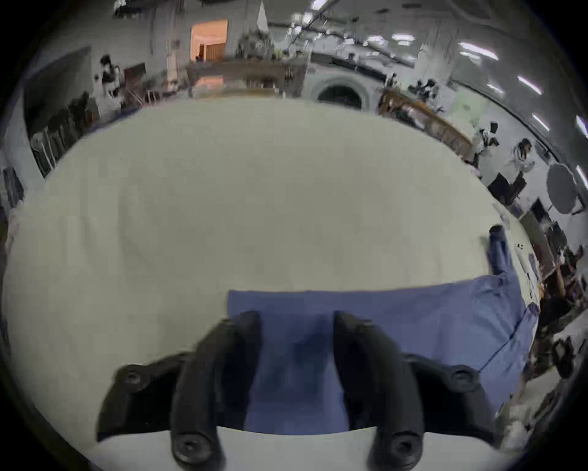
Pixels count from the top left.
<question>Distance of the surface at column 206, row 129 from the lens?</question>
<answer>Around 285 millimeters.</answer>
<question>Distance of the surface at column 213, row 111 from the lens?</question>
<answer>Around 364 millimeters.</answer>
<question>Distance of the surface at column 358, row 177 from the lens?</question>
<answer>Around 257 millimeters.</answer>
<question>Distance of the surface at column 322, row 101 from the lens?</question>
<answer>Around 991 millimeters.</answer>
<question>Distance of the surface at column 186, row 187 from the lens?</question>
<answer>Around 180 millimeters.</answer>
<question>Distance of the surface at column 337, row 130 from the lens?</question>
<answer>Around 376 millimeters.</answer>
